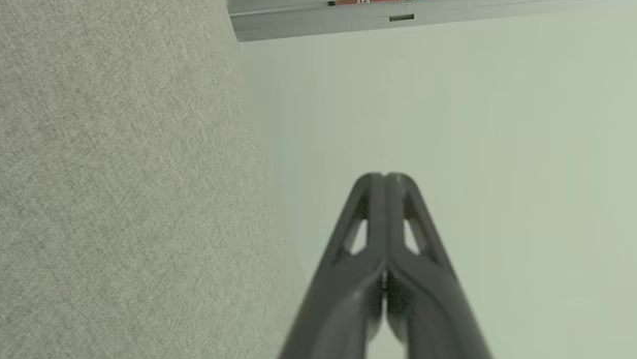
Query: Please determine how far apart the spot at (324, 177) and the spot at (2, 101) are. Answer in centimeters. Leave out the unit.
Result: 69.2
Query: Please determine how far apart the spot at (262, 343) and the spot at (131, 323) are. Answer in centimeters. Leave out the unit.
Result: 16.6
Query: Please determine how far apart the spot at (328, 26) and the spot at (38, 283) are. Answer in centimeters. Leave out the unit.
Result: 59.5
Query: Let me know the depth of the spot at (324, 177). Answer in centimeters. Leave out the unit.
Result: 86.1
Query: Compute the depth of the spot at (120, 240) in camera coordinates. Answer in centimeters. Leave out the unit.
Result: 23.5
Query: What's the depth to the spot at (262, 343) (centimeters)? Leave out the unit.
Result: 38.8
